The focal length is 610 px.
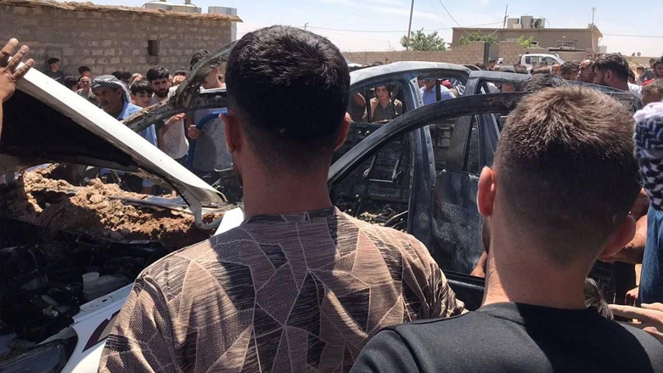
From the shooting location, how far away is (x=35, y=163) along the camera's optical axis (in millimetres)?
3219

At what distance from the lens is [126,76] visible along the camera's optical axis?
11.9 meters

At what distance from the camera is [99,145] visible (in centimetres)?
294

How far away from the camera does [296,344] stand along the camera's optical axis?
1.25 metres

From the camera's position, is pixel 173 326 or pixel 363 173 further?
pixel 363 173

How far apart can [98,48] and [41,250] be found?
1323cm

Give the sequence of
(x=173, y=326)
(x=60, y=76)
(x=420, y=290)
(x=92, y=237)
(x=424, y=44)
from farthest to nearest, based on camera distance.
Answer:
1. (x=424, y=44)
2. (x=60, y=76)
3. (x=92, y=237)
4. (x=420, y=290)
5. (x=173, y=326)

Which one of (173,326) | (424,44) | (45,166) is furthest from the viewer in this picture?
(424,44)

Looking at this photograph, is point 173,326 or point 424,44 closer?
point 173,326

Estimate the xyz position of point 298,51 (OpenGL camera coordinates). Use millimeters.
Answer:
(-72, 295, -1327)

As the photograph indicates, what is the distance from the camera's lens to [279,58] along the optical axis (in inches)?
51.3

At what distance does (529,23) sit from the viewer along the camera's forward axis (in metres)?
56.9

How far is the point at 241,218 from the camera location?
2795 mm

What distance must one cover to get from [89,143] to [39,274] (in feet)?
2.35

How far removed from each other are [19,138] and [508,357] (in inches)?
111

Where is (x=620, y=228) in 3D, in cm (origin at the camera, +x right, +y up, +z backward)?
(53, -8, -111)

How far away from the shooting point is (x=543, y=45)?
55.4 metres

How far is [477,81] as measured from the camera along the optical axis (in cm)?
515

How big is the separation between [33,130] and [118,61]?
13.7m

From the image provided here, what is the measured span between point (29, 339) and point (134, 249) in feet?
2.28

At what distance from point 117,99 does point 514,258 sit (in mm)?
5473

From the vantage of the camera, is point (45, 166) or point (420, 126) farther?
point (45, 166)

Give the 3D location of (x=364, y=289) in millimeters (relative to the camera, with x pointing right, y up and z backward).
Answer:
(73, -226, -1333)
